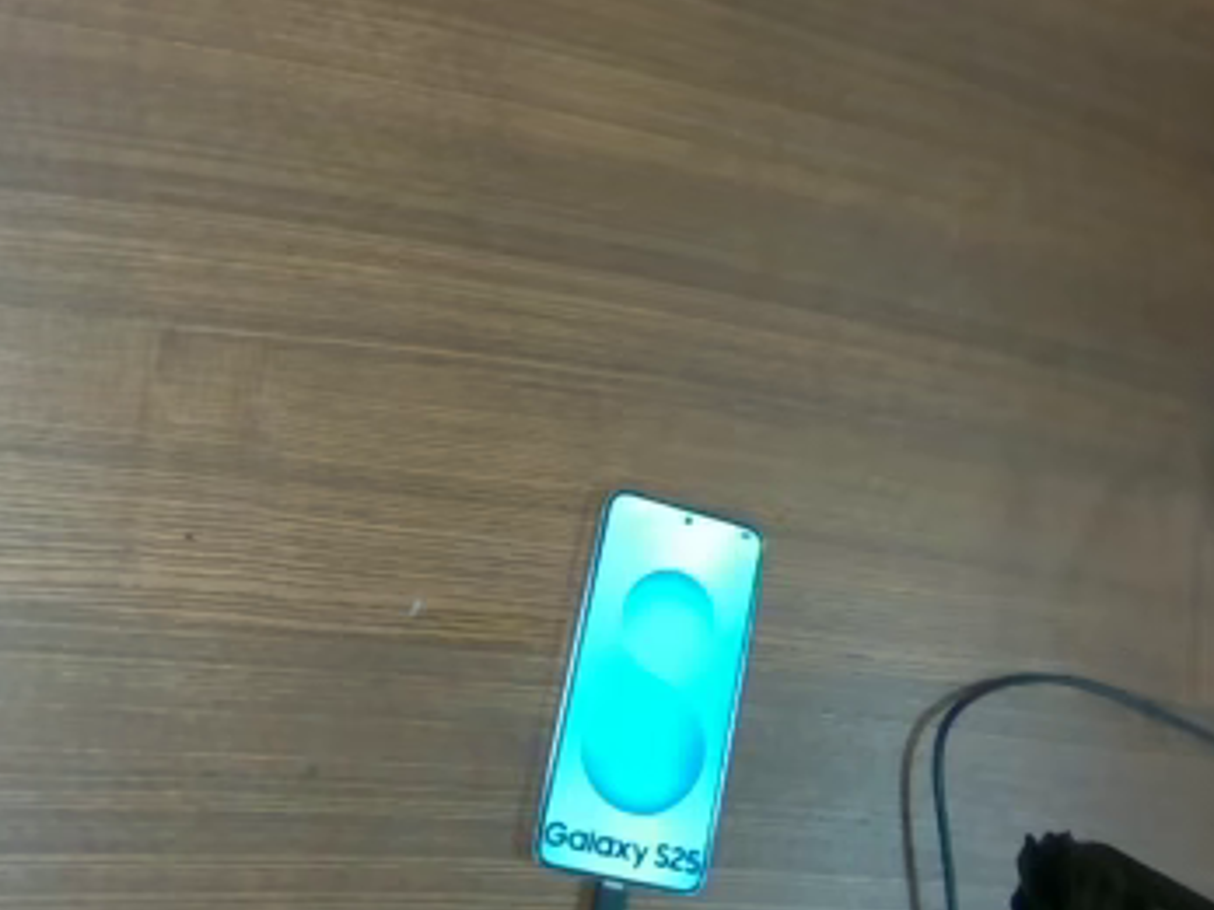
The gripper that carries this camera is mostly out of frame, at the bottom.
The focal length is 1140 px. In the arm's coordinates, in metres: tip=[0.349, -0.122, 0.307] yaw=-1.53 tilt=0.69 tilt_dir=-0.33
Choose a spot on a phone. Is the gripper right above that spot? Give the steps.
Phone: pixel (669, 607)
Going straight down, the gripper lands at: (247, 743)
Error right in the image ≈ 0.159 m
Error up in the image ≈ 0.054 m
Image right, in the arm's axes = (cos(yaw), sin(yaw)) = (cos(-1.53), sin(-1.53)) = (0.041, -0.999)
Image up, in the arm's axes = (-sin(yaw), cos(yaw)) = (0.999, 0.041)
Move = error right · image right + error up · image up = 0.159 · (0.041, -0.999) + 0.054 · (0.999, 0.041) = (0.060, -0.157) m
Goal = tip + move = (0.349, -0.122) + (0.060, -0.157) = (0.409, -0.279) m
Length of the move = √(0.060² + (-0.157)²) = 0.168 m
Lined up (within 0.02 m)? 0.168 ≥ 0.02, so no
